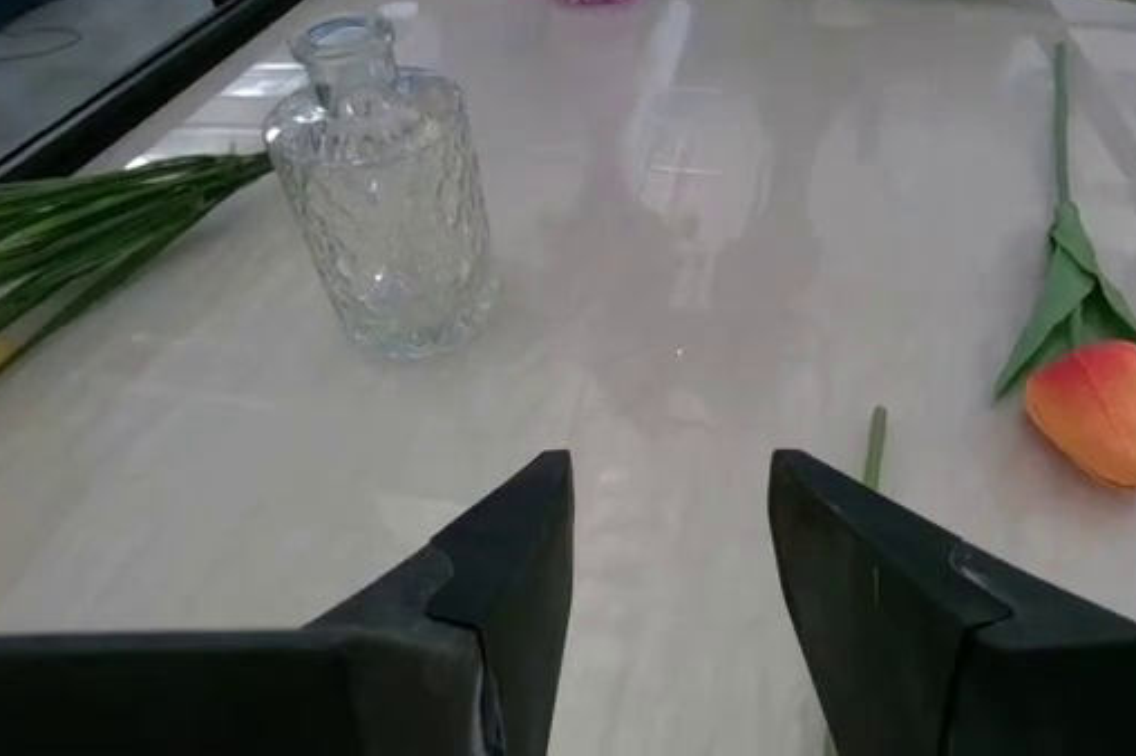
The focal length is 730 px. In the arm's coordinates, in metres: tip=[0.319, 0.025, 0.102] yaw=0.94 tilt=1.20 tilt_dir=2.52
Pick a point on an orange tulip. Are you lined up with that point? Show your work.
Orange tulip: pixel (1092, 394)
Spot straight below the gripper: (656, 745)
Error right in the picture: about 0.130 m
Error up in the picture: about 0.080 m
Picture right, in the arm's axes = (cos(yaw), sin(yaw)) = (cos(0.94), sin(0.94)) = (0.590, 0.808)
Picture up, in the arm's axes = (-sin(yaw), cos(yaw)) = (-0.808, 0.590)
Move = error right * picture right + error up * picture up = 0.130 * (0.590, 0.808) + 0.080 * (-0.808, 0.590) = (0.012, 0.152) m
New position = tip + move = (0.319, 0.025) + (0.012, 0.152) = (0.331, 0.177) m
Length of the move = sqrt(0.012^2 + 0.152^2) = 0.152 m
Lined up (within 0.02 m)? 0.152 >= 0.02, so no
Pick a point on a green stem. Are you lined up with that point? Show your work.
Green stem: pixel (877, 417)
Spot straight below the gripper: (656, 745)
Error right in the picture: about 0.077 m
Error up in the picture: about 0.097 m
Picture right, in the arm's axes = (cos(yaw), sin(yaw)) = (cos(0.94), sin(0.94)) = (0.590, 0.808)
Picture up, in the arm's axes = (-sin(yaw), cos(yaw)) = (-0.808, 0.590)
Move = error right * picture right + error up * picture up = 0.077 * (0.590, 0.808) + 0.097 * (-0.808, 0.590) = (-0.033, 0.119) m
New position = tip + move = (0.319, 0.025) + (-0.033, 0.119) = (0.286, 0.144) m
Length of the move = sqrt((-0.033)^2 + 0.119^2) = 0.123 m
Lined up (within 0.02 m)? 0.123 >= 0.02, so no
